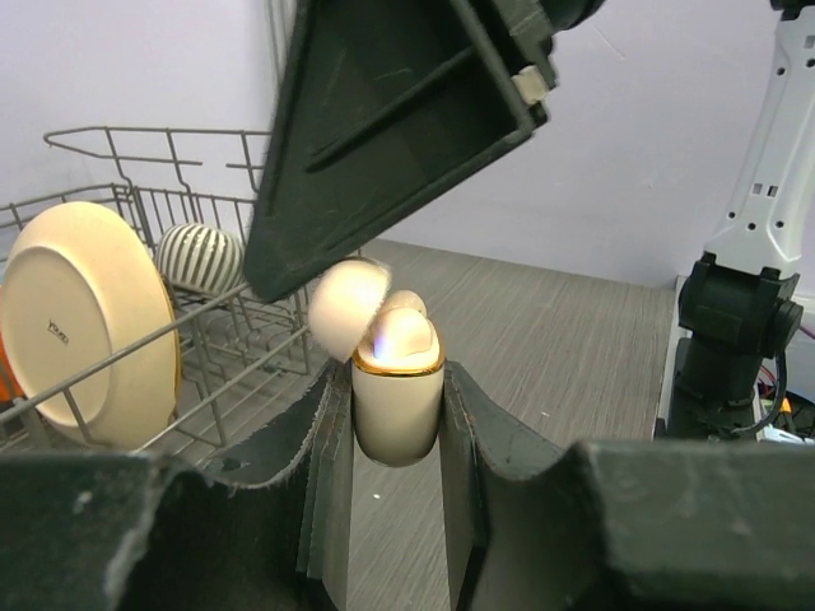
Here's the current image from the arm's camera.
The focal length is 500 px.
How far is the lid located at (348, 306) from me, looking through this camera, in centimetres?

Roughly 11.6 centimetres.

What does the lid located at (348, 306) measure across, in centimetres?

About 1.5 centimetres, judging by the image.

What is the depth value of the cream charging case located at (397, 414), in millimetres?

Roughly 116 millimetres from the viewpoint.

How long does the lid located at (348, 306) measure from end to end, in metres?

Somewhere around 0.025 metres.

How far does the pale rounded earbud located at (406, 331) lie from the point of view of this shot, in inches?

That's 4.6 inches.

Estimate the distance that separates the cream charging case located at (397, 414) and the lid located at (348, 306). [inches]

1.1 inches or so.

